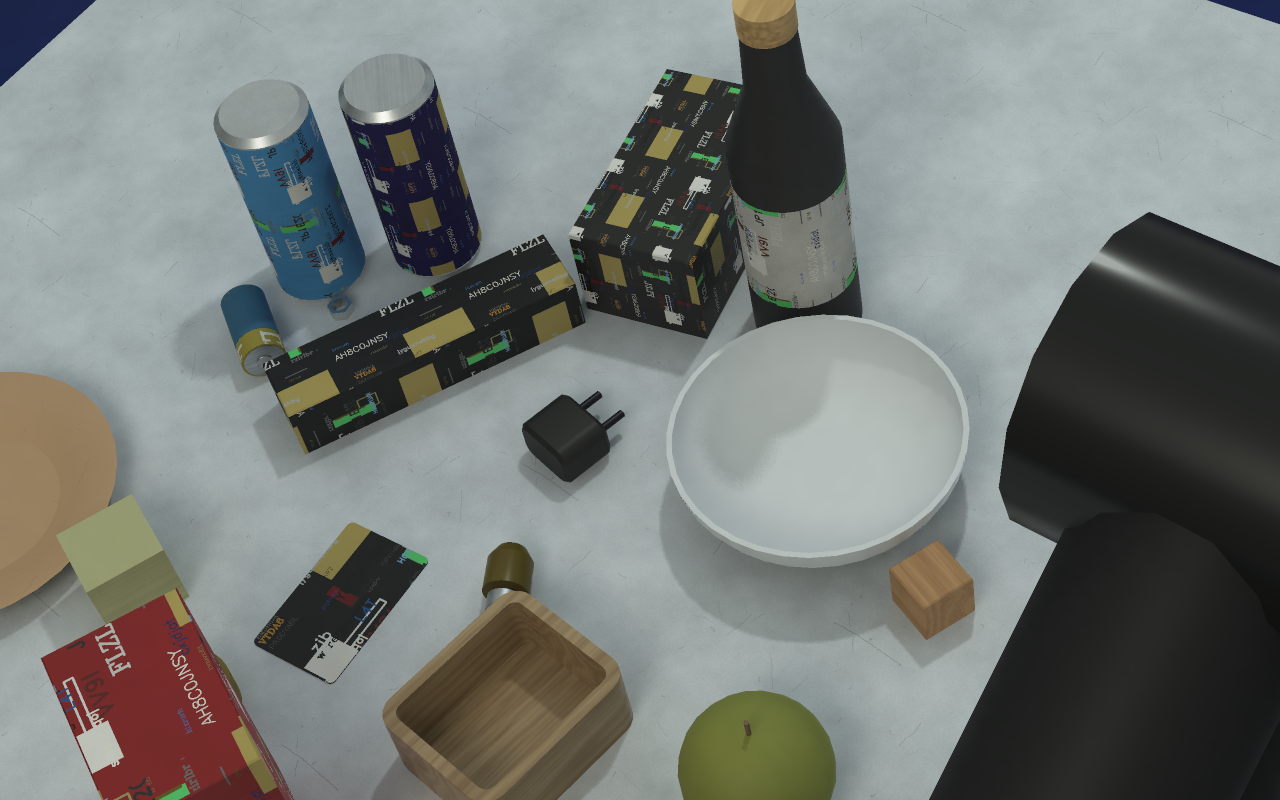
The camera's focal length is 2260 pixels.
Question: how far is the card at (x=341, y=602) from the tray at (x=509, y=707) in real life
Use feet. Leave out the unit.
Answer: 0.4

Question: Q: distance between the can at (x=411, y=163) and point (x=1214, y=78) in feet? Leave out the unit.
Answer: 1.5

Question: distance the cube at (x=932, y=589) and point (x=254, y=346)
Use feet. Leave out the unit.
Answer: 1.4

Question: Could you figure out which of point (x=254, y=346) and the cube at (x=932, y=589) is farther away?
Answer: point (x=254, y=346)

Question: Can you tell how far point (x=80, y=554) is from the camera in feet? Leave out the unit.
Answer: 3.8

